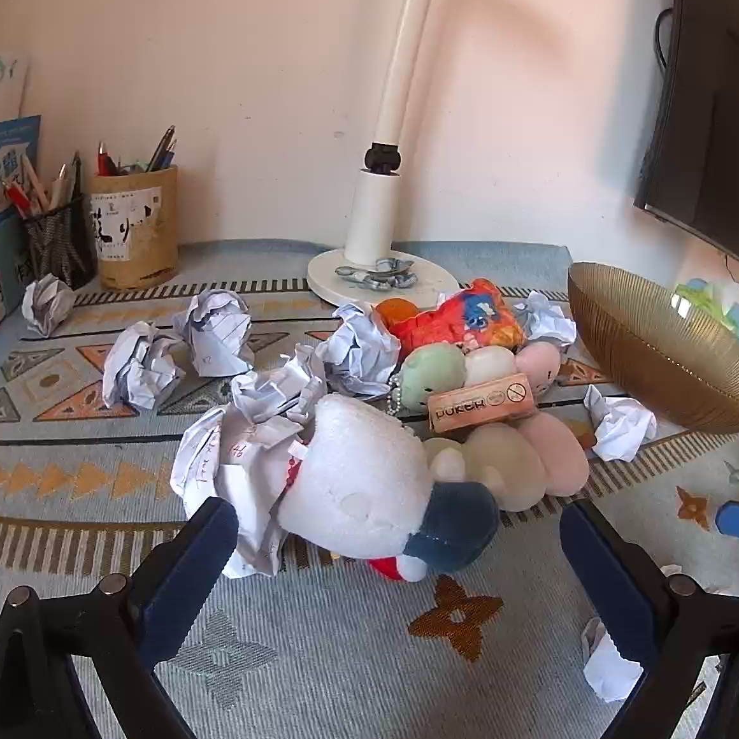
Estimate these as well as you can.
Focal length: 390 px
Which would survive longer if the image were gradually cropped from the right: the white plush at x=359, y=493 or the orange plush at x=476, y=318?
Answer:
the white plush
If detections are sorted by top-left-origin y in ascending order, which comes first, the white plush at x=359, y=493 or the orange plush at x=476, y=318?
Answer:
the orange plush
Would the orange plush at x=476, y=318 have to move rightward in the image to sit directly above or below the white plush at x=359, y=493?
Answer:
no
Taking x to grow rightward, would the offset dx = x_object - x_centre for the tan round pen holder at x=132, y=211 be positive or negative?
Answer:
negative
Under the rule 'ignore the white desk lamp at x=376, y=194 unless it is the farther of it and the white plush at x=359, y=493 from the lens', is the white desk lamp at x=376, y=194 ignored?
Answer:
no
